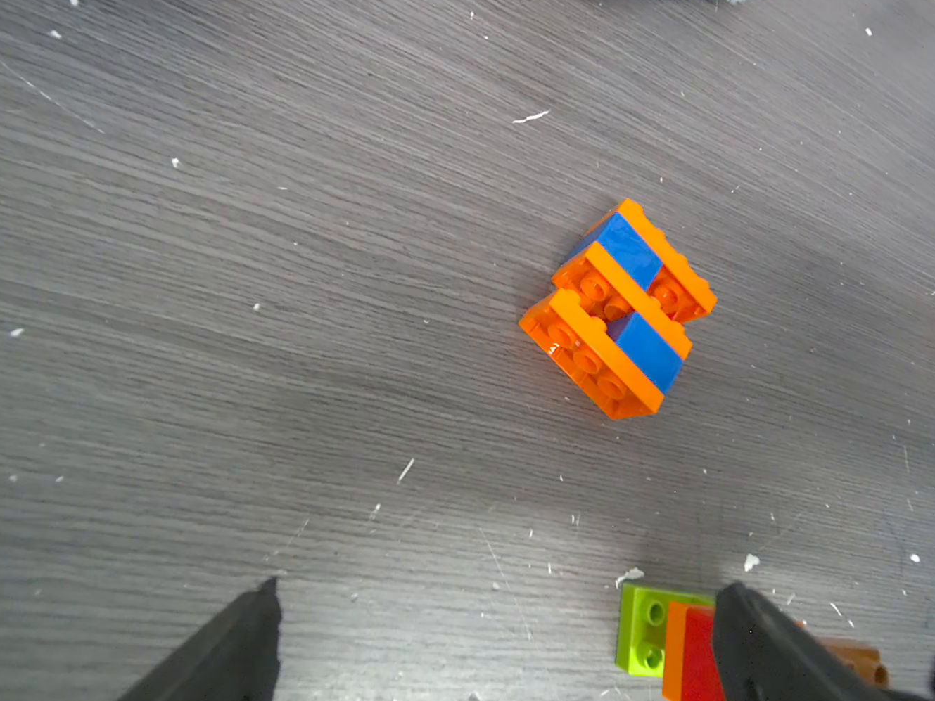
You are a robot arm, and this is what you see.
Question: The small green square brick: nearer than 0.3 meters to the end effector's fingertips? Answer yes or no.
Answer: yes

